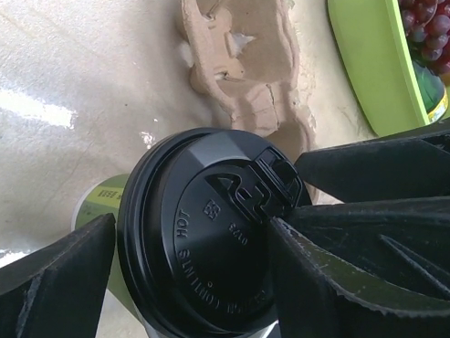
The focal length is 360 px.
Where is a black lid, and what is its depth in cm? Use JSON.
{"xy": [202, 195], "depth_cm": 12.9}
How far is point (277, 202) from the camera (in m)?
0.150
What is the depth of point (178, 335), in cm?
12.4
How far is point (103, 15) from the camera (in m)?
0.221
